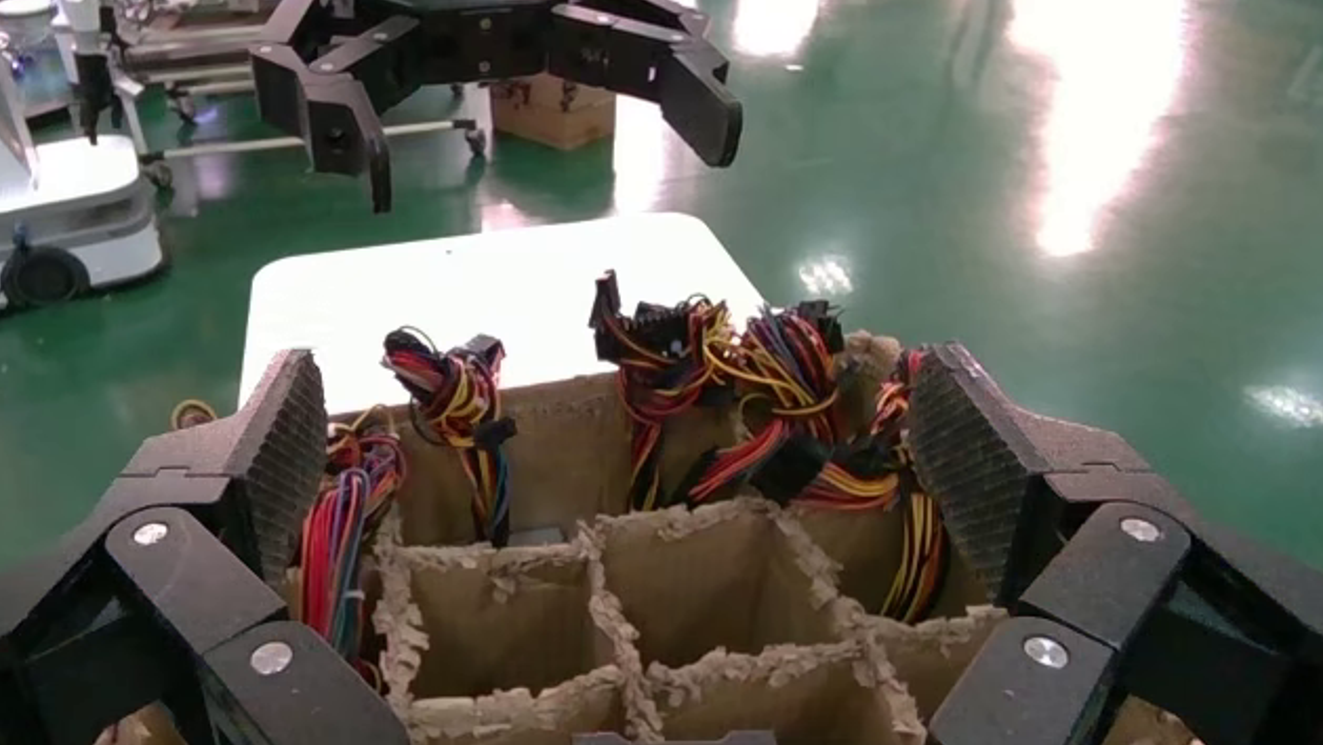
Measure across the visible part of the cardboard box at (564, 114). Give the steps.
Real size ~ 46.1 cm
Endpoints: (492, 97), (615, 127)
Size in pixels = sqrt((615 - 492)**2 + (127 - 97)**2) = 127 px
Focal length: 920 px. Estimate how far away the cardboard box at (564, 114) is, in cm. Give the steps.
Distance from the camera = focal length * real size / size in pixels = 920 * 46.1 / 127 = 334.0 cm
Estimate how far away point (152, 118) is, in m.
3.644
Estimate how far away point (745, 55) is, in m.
4.176
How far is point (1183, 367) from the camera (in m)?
2.214
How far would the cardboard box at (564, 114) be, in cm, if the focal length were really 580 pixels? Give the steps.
Distance from the camera = focal length * real size / size in pixels = 580 * 46.1 / 127 = 210.5 cm
